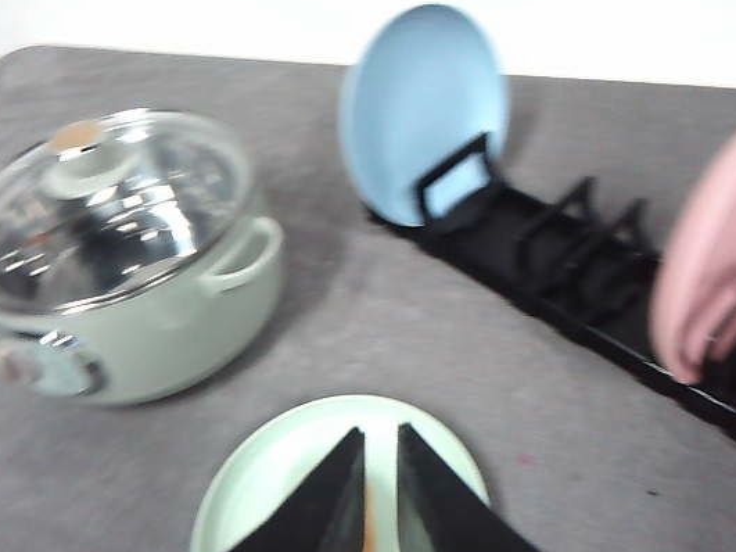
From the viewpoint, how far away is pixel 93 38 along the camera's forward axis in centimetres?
102.1

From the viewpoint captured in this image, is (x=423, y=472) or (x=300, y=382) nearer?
(x=423, y=472)

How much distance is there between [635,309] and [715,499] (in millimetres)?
167

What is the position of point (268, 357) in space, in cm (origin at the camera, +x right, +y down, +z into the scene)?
(-8.9, 7.2, 55.7)

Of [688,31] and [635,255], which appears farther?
[688,31]

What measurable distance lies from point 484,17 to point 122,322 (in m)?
0.58

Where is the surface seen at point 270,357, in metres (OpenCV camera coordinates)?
(-0.086, 0.072, 0.556)

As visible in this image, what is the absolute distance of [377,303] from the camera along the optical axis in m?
0.58

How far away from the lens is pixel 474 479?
1.441 ft

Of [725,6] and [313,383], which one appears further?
[725,6]

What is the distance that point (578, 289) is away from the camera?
527 millimetres

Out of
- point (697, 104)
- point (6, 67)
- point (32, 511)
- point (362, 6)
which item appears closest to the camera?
point (32, 511)

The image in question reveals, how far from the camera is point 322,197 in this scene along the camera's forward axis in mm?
700

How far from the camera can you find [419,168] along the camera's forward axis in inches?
24.72

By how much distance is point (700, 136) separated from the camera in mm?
689

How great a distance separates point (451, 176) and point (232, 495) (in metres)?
0.37

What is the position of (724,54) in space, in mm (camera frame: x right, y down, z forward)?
(409, -254, 725)

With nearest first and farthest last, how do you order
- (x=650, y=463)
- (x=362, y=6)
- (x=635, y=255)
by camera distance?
1. (x=650, y=463)
2. (x=635, y=255)
3. (x=362, y=6)

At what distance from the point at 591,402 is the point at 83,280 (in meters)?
0.45

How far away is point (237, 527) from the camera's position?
44.4 cm

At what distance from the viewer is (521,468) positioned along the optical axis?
0.46 m

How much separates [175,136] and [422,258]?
0.26 m

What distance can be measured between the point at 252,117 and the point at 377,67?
0.31 metres
